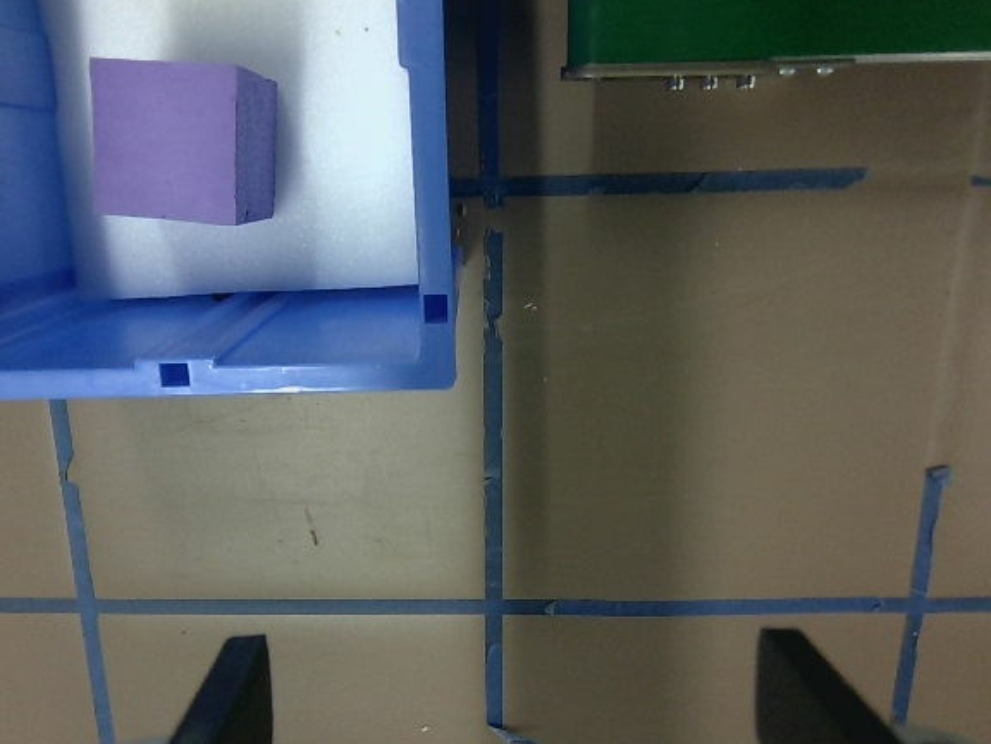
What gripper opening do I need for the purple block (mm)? 76
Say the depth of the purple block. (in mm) 312
